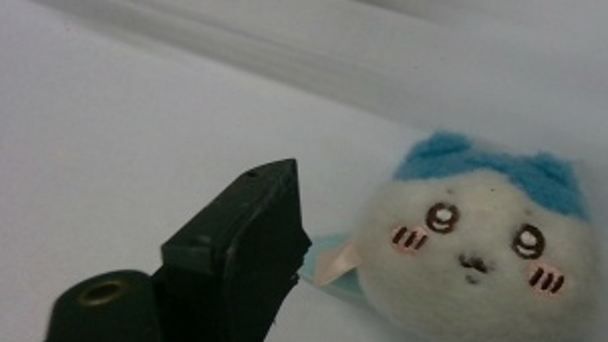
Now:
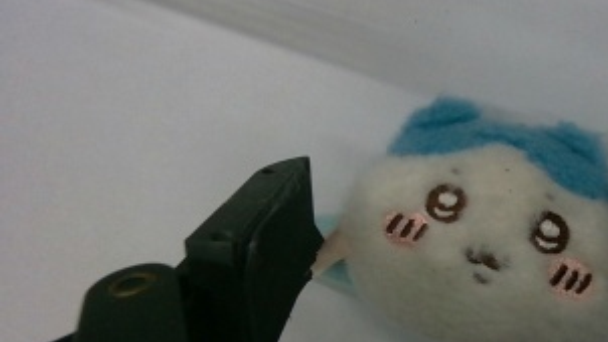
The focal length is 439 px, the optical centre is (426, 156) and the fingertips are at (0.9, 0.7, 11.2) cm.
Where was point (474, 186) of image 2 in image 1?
[466, 203]
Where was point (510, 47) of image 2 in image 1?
[497, 89]
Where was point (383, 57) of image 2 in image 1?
[387, 97]
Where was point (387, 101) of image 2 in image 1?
[391, 135]
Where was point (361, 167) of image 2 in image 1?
[370, 190]
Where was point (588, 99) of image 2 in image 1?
[564, 133]
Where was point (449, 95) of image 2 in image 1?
[445, 130]
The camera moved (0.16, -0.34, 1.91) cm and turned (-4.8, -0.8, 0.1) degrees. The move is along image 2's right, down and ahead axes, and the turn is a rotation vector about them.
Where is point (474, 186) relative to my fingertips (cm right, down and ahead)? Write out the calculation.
In image 1: (466, 203)
Lens distortion: small
With the camera's turn undone = (466, 203) rotated by (4.8, 0.8, -0.1) degrees = (472, 166)
Shift in y = 166 - 186 = -20 px
Pixels from centre = 166 - 156 = 10 px
Depth = (focal length * move down - pixels from centre * move ahead) / shift = (439 * (-0.34) - 10 * 1.91) / (-20) = (-149.26 - 19.1) / (-20) = -168.36 / (-20) = 8.4 cm
Right of the camera = (x - centre x) * depth / focal length = (474 - 426) * 8.4 / 439 = 0.9 cm
Down from the camera = (y - centre y) * depth / focal length = (186 - 156) * 8.4 / 439 = 0.6 cm
From the fingertips = (right, down, depth) - fingertips = (0.9, 0.6, 8.4) - (0.9, 0.7, 11.2) = (0.0, -0.1, -2.8) cm
If I closed now, would that point be between the fingertips? maybe
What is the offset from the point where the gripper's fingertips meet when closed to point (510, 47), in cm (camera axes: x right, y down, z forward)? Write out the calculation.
In image 1: (497, 89)
Lens distortion: small
With the camera's turn undone = (497, 89) rotated by (4.8, 0.8, -0.1) degrees = (504, 50)
Shift in x = 504 - 510 = -6 px, too small to triangulate
Estimated depth ≈ 12.9 cm
Right of the camera = (x - centre x) * depth / focal length = (510 - 426) * 12.9 / 439 = 2.5 cm
Down from the camera = (y - centre y) * depth / focal length = (47 - 156) * 12.9 / 439 = -3.2 cm
From the fingertips = (right, down, depth) - fingertips = (2.5, -3.2, 12.9) - (0.9, 0.7, 11.2) = (1.6, -3.9, 1.7) cm
If I closed now, would that point be between the fingertips? no
